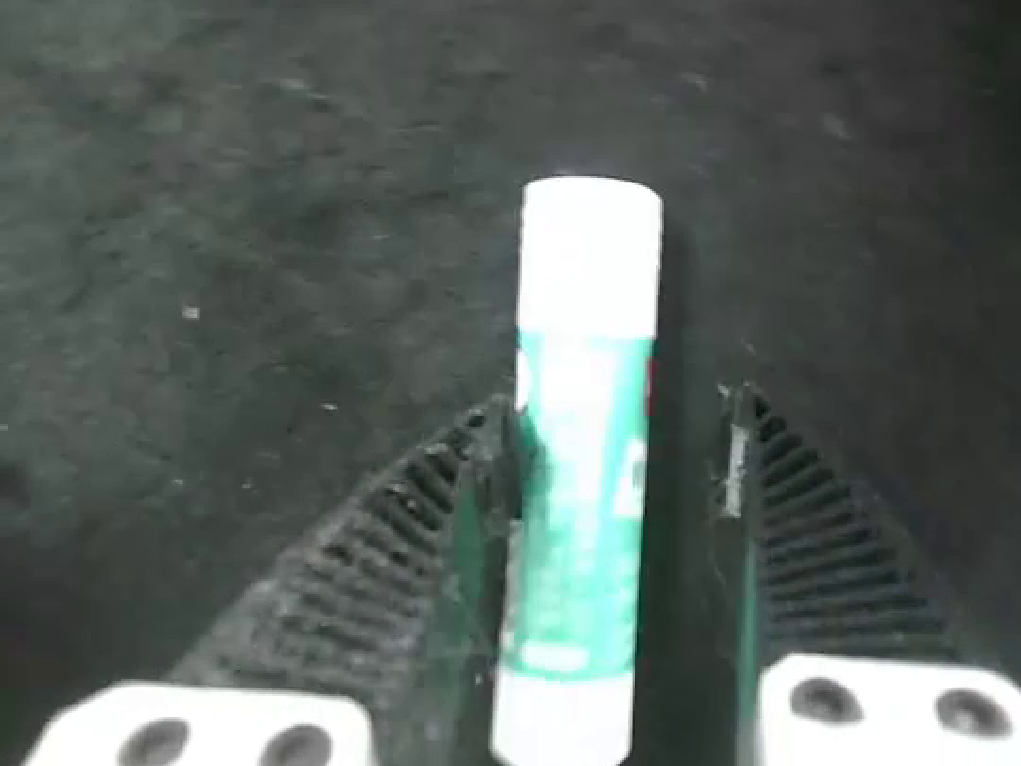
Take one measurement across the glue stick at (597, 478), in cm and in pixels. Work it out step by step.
True size ≈ 1.9 cm
Edges: (522, 474), (643, 481)
Size in the image = √((643 - 522)² + (481 - 474)²) = 121 px
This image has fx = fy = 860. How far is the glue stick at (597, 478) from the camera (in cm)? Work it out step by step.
Distance = focal length · true size / size in the image = 860 · 1.9 / 121 = 13.5 cm
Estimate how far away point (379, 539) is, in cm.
10.2
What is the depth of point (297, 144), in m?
0.145
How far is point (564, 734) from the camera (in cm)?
12.3
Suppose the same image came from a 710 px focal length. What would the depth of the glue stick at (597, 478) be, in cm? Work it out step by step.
Distance = focal length · true size / size in the image = 710 · 1.9 / 121 = 11.1 cm
